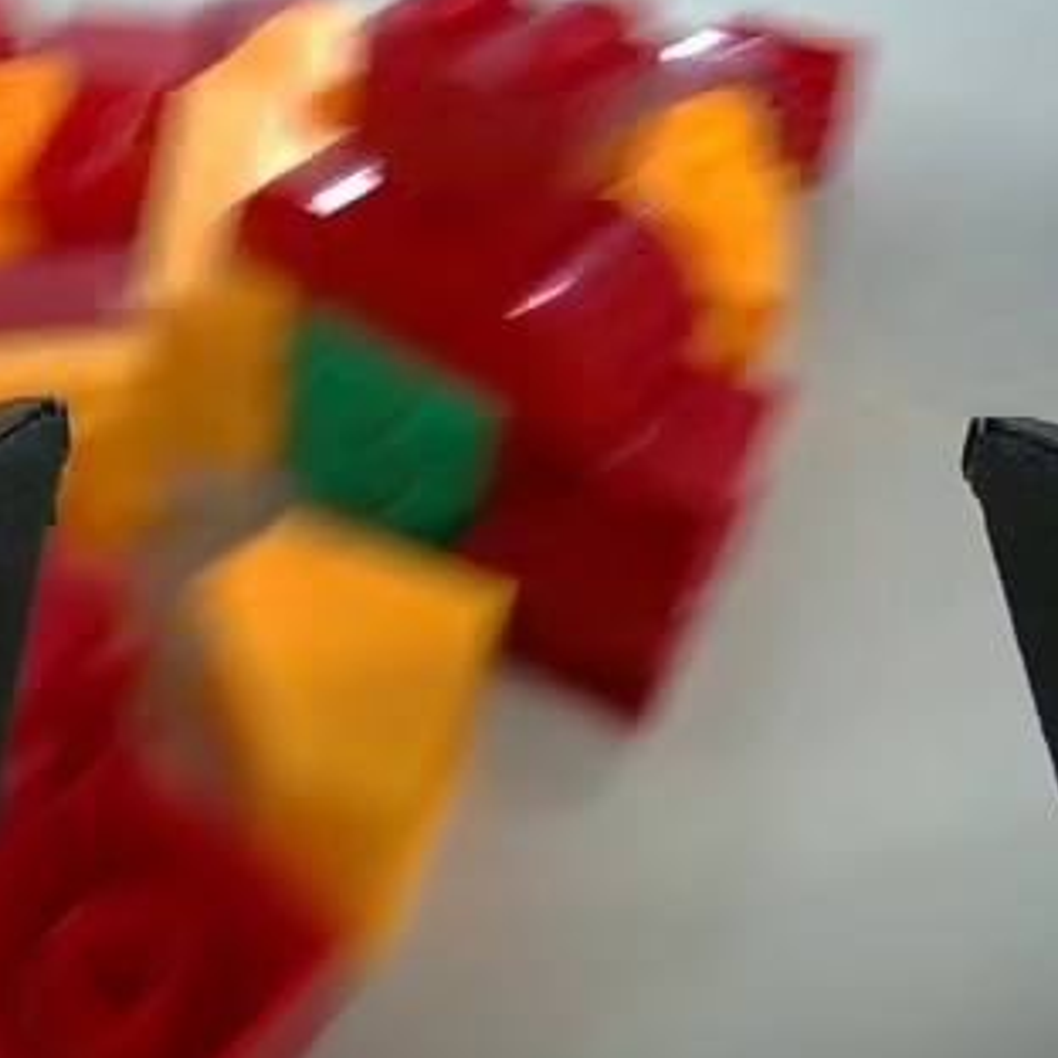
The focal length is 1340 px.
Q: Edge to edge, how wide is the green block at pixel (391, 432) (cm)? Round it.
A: About 3cm
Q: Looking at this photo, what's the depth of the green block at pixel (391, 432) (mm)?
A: About 171mm
